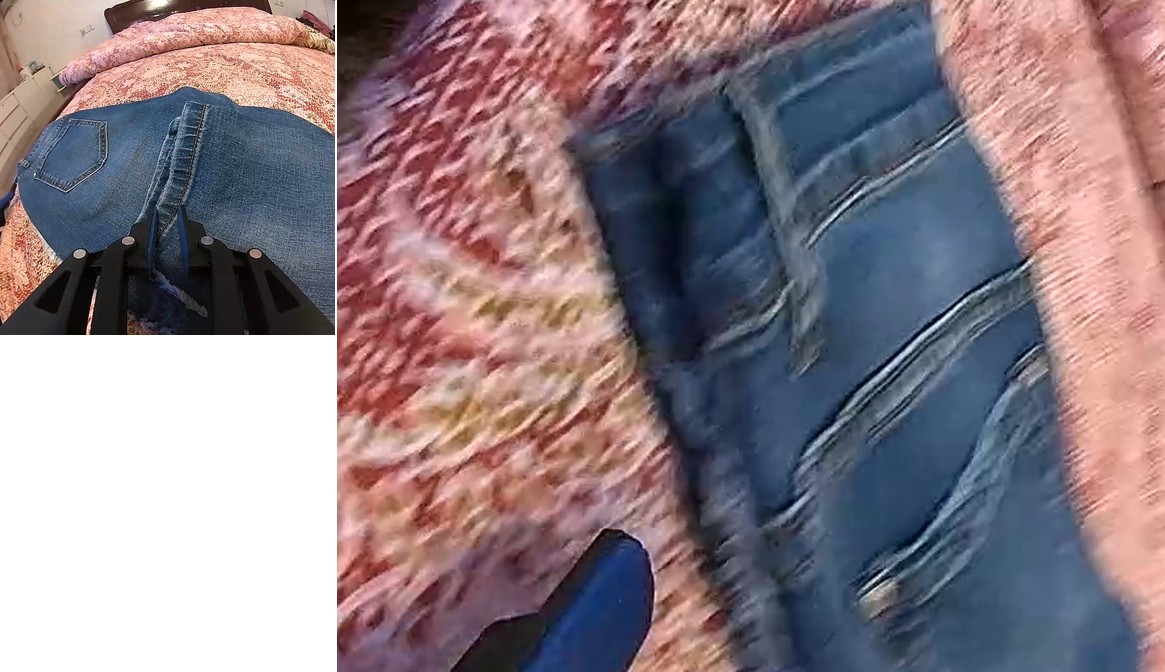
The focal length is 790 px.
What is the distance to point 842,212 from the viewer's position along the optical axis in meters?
0.171

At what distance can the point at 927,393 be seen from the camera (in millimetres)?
194

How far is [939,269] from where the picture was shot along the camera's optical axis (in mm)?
202

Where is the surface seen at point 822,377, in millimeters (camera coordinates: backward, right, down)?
(-159, 14, 9)

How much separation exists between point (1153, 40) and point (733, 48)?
62.2 cm

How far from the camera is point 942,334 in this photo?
202 millimetres

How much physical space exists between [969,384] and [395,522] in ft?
0.514

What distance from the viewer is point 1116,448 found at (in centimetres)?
45.4

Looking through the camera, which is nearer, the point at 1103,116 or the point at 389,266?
the point at 389,266

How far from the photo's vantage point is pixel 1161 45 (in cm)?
63.4

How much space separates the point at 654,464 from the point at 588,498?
0.57 inches

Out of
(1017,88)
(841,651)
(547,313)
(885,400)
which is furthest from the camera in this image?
(1017,88)

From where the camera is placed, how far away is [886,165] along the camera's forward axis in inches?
7.32

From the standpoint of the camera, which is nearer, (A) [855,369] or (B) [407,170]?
(B) [407,170]

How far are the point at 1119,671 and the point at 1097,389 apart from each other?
17.3 centimetres

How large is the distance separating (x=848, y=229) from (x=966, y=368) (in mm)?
63

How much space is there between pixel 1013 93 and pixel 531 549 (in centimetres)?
35.0

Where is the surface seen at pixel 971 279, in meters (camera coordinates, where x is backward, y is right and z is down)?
(-0.214, 0.061, -0.016)

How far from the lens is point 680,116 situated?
0.131 meters

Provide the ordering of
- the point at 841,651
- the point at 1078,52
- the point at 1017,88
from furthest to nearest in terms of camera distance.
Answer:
the point at 1078,52, the point at 1017,88, the point at 841,651

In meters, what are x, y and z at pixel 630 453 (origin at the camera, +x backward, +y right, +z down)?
(-0.133, -0.021, 0.019)

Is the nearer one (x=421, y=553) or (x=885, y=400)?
(x=421, y=553)

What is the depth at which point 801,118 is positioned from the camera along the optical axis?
161mm
